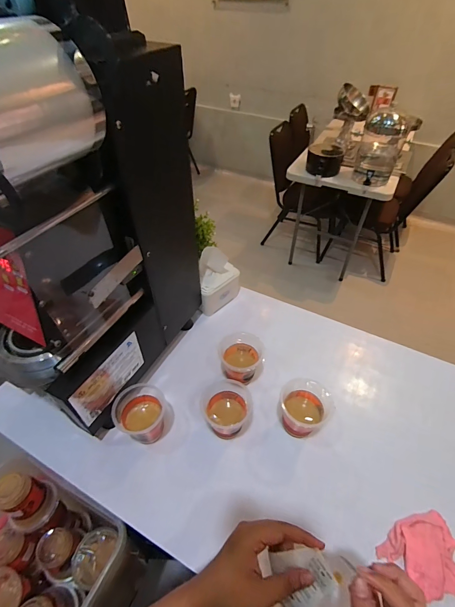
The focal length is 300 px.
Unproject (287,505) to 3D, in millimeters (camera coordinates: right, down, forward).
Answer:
(102, 342, 511)

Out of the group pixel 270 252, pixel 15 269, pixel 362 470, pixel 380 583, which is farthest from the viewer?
pixel 270 252

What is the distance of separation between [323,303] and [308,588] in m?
1.828

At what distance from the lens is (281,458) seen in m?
0.565

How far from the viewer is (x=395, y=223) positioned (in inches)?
82.87

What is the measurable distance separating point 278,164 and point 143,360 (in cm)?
186.1

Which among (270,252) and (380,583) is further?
(270,252)

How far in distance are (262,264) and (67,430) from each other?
1.831m

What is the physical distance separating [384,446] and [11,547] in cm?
77.8

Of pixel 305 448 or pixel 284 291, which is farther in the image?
pixel 284 291

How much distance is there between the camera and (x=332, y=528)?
1.599 feet

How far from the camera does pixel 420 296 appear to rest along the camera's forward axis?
2.160 meters

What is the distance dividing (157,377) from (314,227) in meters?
1.814

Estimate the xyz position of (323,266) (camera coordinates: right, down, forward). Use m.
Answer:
(0.725, -0.282, 2.303)

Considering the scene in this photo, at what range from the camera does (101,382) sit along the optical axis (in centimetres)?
51.3

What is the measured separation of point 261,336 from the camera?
751 millimetres

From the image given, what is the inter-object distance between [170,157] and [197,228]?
313 millimetres

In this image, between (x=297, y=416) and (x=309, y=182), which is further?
(x=309, y=182)

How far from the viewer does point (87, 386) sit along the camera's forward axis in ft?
1.589

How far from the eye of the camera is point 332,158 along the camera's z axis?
168.8cm

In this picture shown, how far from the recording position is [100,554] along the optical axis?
0.585 metres

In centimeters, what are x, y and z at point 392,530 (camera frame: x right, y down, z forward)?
(26.9, 36.9, 48.7)

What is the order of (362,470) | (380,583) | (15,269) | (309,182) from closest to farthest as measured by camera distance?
(380,583), (15,269), (362,470), (309,182)
